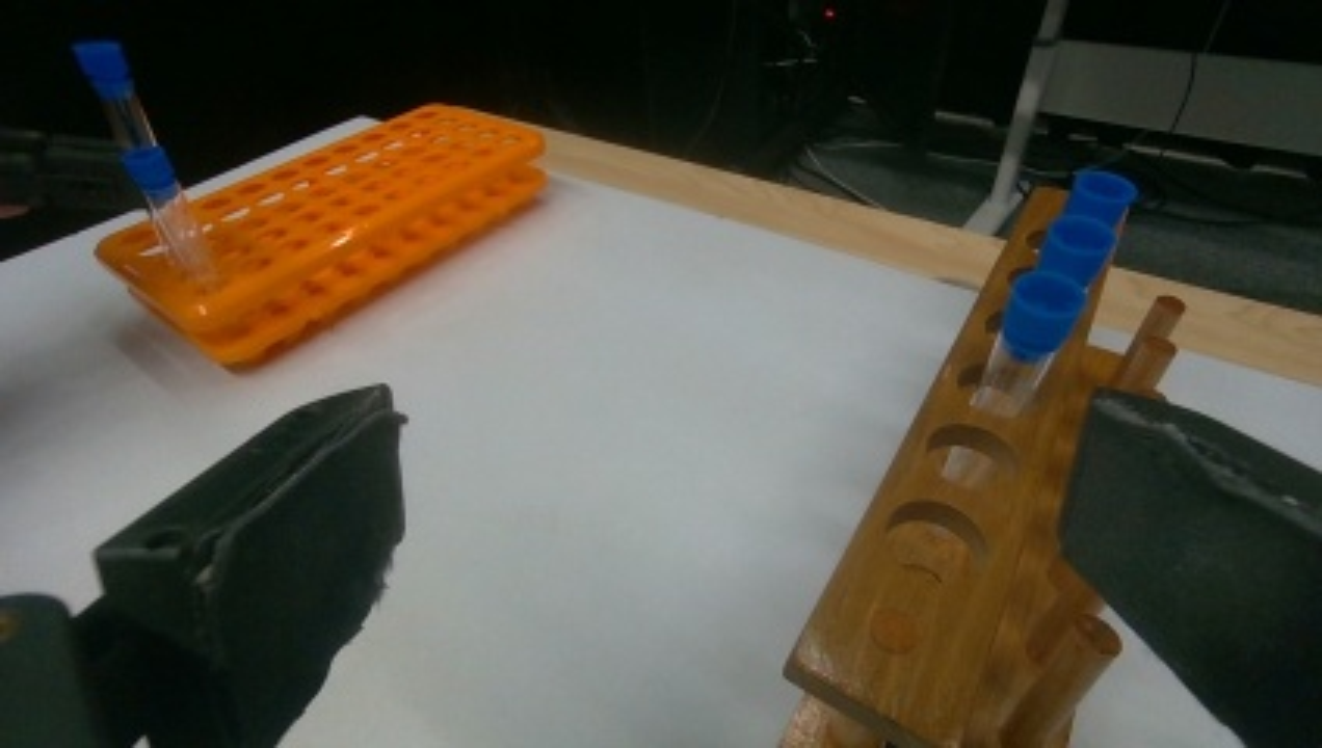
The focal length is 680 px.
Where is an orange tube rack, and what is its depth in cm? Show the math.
Position in the image: (341, 219)
Edge pixels: (154, 311), (540, 151)
Size in pixels = sqrt((540 - 154)^2 + (311 - 151)^2) = 418 px
Actual size: about 23.6 cm
Distance from the camera = focal length * actual size / size in pixels = 680 * 23.6 / 418 = 38.4 cm
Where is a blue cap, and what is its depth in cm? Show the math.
Position in the image: (1042, 306)
Edge pixels: (1018, 356), (1058, 276)
Size in pixels = sqrt((1058 - 1018)^2 + (356 - 276)^2) = 89 px
Actual size: about 2.1 cm
Distance from the camera = focal length * actual size / size in pixels = 680 * 2.1 / 89 = 16.0 cm
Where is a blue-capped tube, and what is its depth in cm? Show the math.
Position in the image: (148, 166)
Edge pixels: (140, 152), (207, 286)
Size in pixels = sqrt((207 - 140)^2 + (286 - 152)^2) = 150 px
Actual size: about 6.7 cm
Distance from the camera = focal length * actual size / size in pixels = 680 * 6.7 / 150 = 30.4 cm
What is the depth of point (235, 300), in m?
0.33
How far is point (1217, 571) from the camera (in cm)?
6.6
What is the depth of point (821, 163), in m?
1.90
